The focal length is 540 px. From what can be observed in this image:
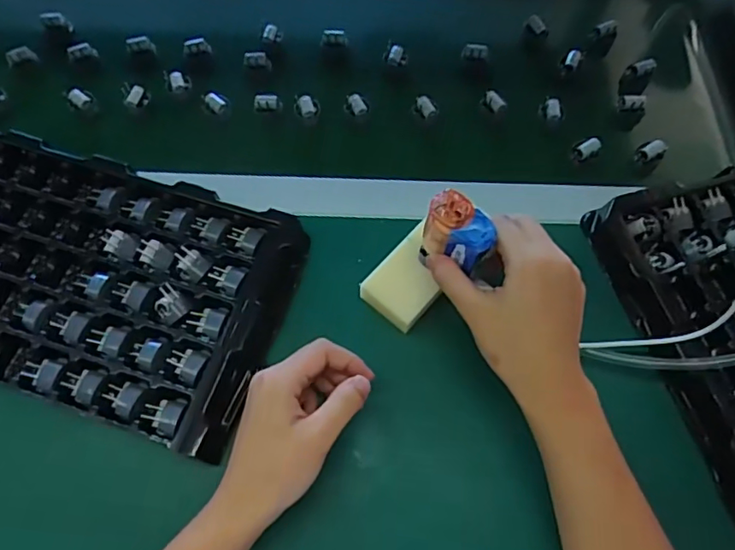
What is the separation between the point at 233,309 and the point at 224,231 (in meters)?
0.074

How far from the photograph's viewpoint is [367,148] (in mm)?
530

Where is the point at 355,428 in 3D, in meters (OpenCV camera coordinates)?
(-0.009, 0.117, 0.415)

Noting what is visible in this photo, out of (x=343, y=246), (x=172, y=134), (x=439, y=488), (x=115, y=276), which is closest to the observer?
(x=439, y=488)

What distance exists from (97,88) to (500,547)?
1.811 feet

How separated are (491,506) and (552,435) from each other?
7.4cm

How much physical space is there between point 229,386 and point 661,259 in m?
0.358

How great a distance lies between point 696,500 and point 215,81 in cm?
56.5

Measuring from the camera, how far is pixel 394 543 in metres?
0.385

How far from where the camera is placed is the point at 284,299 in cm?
44.6

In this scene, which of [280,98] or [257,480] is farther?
[280,98]

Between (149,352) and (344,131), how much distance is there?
0.274 meters

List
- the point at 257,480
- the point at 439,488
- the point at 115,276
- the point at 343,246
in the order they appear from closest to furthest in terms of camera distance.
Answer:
the point at 257,480
the point at 439,488
the point at 115,276
the point at 343,246

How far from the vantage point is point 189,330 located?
16.65 inches

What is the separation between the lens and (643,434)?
45.4cm

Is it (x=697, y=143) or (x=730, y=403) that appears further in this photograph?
(x=697, y=143)

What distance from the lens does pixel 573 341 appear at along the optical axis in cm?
37.0

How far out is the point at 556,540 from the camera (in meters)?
0.365

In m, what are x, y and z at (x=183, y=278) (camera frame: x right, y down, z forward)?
(-0.148, 0.003, 0.435)

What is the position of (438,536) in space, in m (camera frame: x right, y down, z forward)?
(0.050, 0.185, 0.383)

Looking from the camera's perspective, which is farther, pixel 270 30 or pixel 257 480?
pixel 270 30

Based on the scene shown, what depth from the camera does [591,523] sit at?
0.337m

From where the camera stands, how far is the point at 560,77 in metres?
0.559
